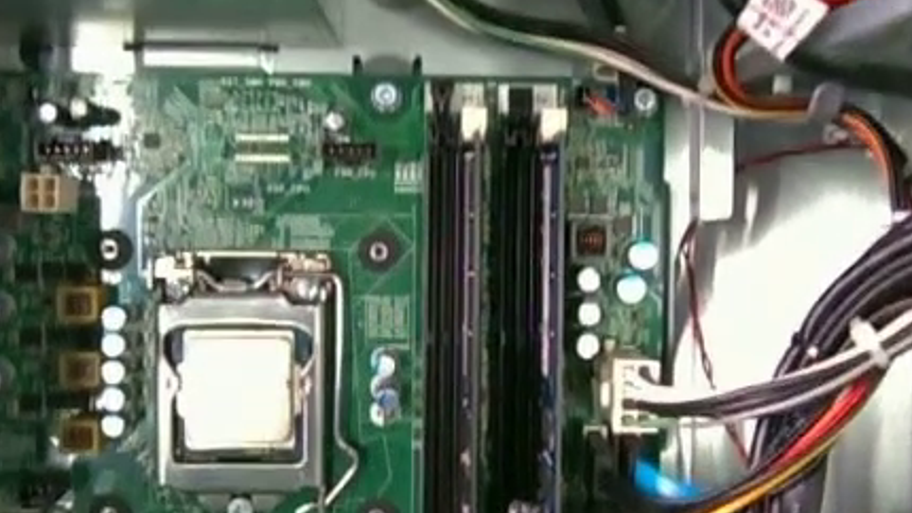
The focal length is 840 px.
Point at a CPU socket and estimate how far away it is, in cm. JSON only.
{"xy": [249, 321], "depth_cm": 23.1}
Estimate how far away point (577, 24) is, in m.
0.235
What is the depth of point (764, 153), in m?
0.253
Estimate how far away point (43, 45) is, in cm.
23.8
